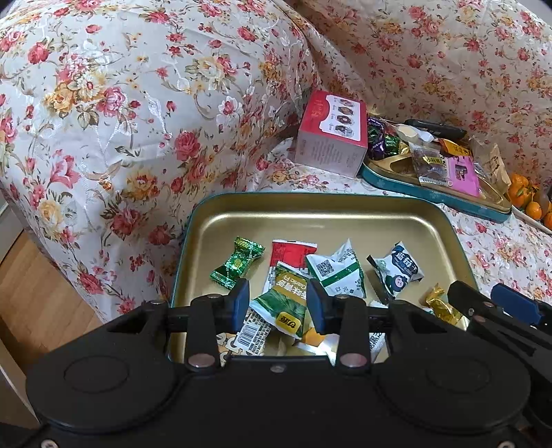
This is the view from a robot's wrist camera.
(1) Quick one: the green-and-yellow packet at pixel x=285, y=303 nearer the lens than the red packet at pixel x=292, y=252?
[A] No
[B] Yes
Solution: [B]
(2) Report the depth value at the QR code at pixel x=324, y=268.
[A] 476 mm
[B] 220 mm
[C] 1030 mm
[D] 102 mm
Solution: [B]
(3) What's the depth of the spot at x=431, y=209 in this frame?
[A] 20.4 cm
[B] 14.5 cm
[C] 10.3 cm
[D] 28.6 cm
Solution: [D]
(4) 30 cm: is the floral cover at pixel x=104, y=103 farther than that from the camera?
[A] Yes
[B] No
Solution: [B]
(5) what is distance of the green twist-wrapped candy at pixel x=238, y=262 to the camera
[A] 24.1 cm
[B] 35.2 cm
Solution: [A]
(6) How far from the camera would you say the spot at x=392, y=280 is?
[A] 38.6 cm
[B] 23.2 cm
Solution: [B]
